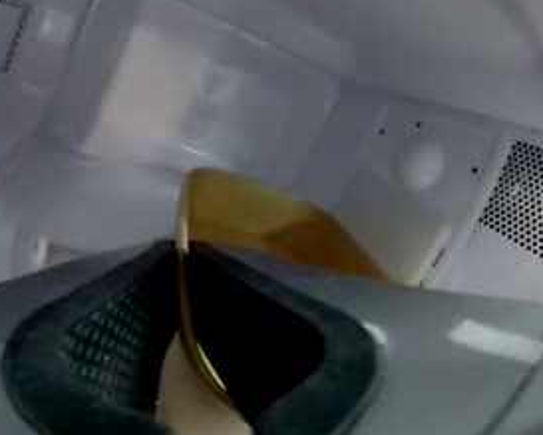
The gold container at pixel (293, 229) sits 8.3 inches from the camera.
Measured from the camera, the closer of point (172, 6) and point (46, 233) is point (46, 233).
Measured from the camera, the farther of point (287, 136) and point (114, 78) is point (287, 136).
